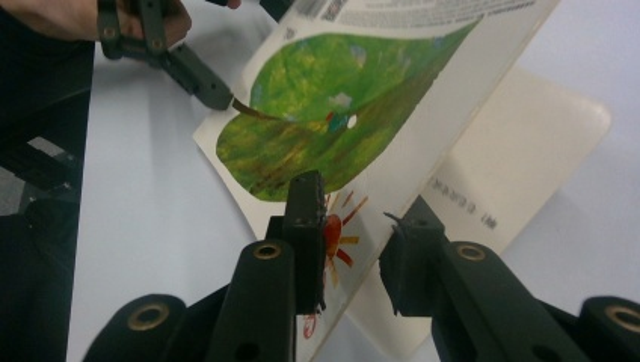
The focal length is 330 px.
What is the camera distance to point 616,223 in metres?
0.141

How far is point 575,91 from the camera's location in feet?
0.591

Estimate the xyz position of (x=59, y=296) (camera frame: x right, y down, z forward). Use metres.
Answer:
(-0.211, 0.093, 0.264)

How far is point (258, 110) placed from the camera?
205 mm

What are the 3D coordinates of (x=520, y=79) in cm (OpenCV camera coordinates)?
(12.0, -6.1, 19.4)

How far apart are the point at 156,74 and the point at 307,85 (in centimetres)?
19.0

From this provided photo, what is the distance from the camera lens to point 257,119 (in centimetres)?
20.4

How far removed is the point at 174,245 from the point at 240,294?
0.502 ft

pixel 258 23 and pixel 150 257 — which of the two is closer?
pixel 150 257

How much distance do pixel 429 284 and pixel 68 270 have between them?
1.042 ft

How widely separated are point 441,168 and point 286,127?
0.290ft

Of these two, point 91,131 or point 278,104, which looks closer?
point 278,104

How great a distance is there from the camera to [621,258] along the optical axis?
13.4 cm

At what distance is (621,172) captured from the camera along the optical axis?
0.496 ft

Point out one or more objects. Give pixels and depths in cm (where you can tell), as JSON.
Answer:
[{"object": "pale page", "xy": [529, 159], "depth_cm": 16.6}, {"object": "raised cover", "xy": [363, 113]}]

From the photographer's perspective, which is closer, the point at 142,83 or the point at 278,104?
the point at 278,104

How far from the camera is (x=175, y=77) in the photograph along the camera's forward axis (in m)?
0.213

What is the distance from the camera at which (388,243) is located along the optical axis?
86 mm
